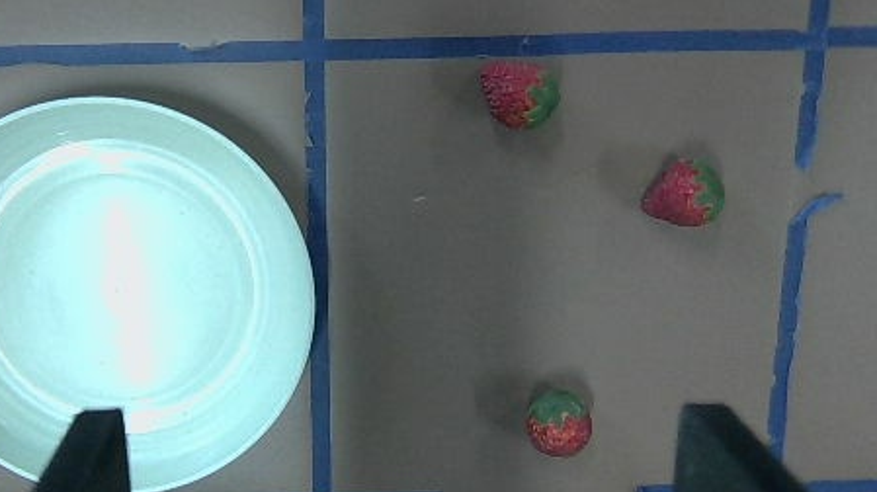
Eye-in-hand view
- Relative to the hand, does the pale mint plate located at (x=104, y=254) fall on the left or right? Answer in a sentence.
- For the pale mint plate located at (x=104, y=254), it's left.
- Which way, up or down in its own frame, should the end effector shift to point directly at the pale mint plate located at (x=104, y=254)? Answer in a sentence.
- In the gripper's own frame, pointing straight at the pale mint plate located at (x=104, y=254) requires the gripper to move down.
